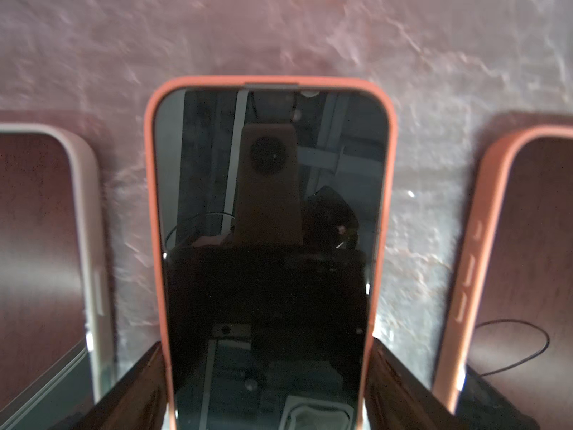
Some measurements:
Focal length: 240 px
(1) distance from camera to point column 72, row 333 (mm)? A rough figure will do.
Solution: 88 mm
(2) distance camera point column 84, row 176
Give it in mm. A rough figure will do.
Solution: 80 mm
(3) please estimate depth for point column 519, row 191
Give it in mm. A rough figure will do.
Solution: 96 mm
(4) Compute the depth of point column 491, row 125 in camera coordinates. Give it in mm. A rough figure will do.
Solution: 99 mm
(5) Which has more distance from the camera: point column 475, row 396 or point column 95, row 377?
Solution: point column 475, row 396
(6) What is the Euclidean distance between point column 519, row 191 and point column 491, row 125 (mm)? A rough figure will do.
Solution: 25 mm
